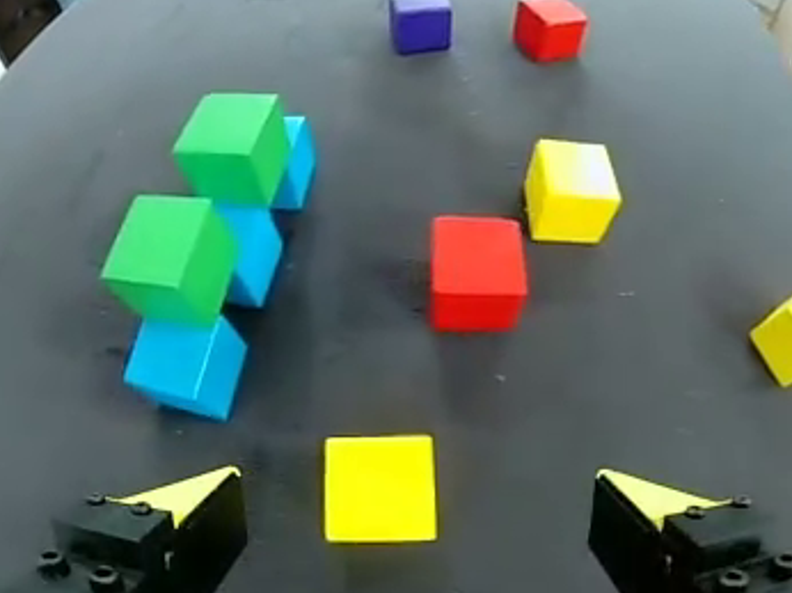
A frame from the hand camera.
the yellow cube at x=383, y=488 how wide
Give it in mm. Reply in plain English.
That'd be about 32 millimetres.
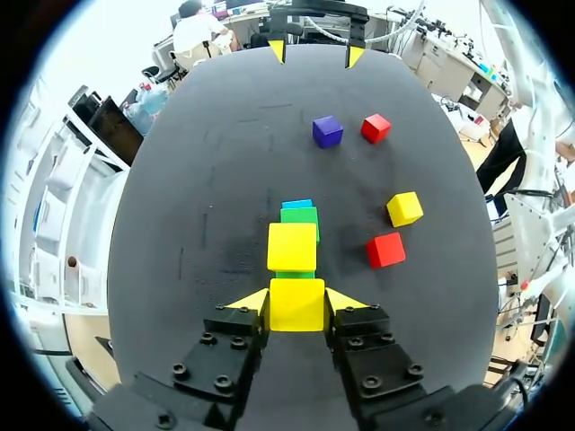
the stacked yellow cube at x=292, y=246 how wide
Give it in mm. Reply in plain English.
That'd be about 32 millimetres.
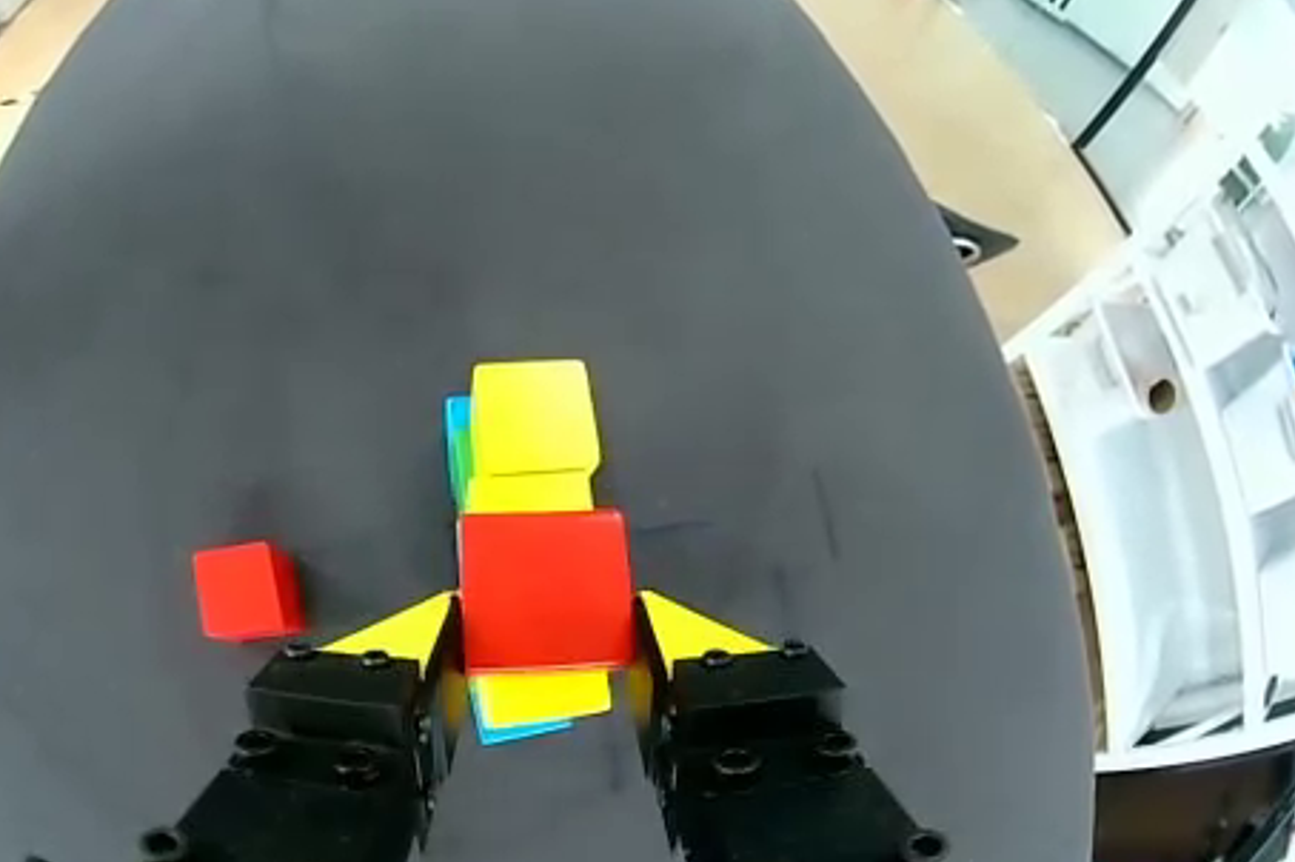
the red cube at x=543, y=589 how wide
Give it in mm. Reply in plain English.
That'd be about 32 millimetres.
